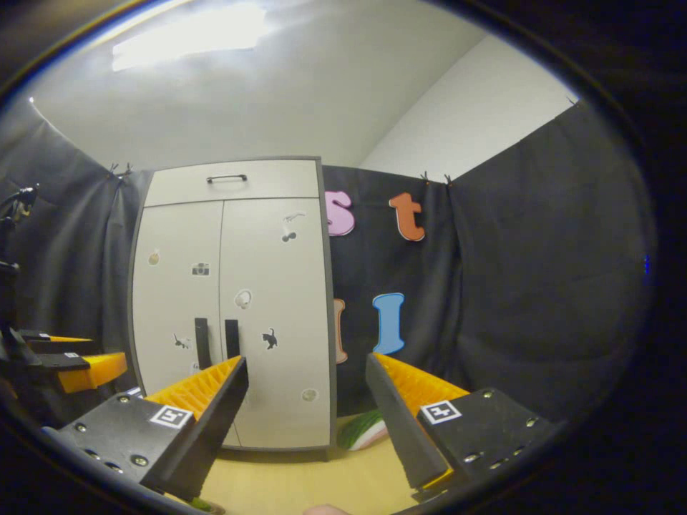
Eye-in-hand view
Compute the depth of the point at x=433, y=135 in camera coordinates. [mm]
1494

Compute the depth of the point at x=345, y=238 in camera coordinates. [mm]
1024

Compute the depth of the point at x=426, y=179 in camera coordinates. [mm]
1271

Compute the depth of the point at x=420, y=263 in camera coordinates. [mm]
1117

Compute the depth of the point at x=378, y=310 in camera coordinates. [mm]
1006

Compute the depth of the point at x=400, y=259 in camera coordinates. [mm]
1085

